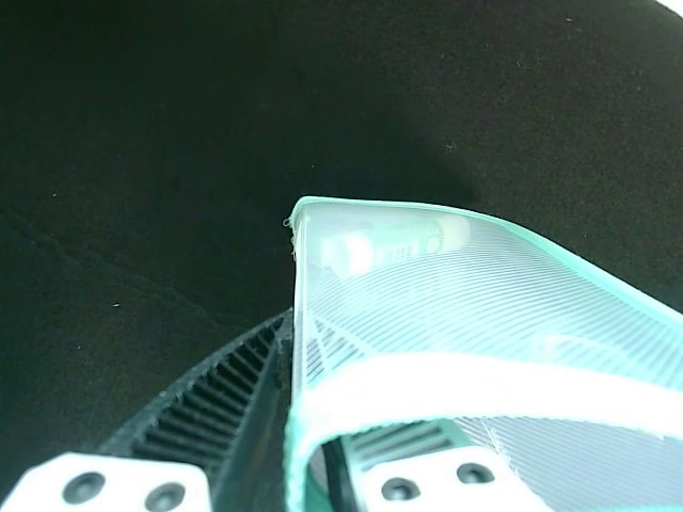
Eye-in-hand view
[request] how far away is the spot at pixel (47, 128) from the camera in this shot
Roughly is fine. Write numbers in words.
[reply] eight inches
[request] Give me the depth of the spot at pixel (148, 257). Roughly is fine. Write numbers in words.
[reply] eight inches
[request] Please determine how far apart the spot at pixel (148, 257) and the spot at pixel (47, 128) are. Roughly is fine. Write numbers in words.
[reply] three inches
[request] the depth at the spot at pixel (647, 250)? Roughly is fine. Write numbers in words.
[reply] nine inches
[request] How far is the spot at pixel (663, 112) from me, looking through this camera? Roughly is fine. Write numbers in words.
[reply] nine inches
[request] What is the distance between the spot at pixel (76, 244) and the spot at pixel (647, 250), measured point to point? Roughly is fine. Write numbers in words.
[reply] eleven inches
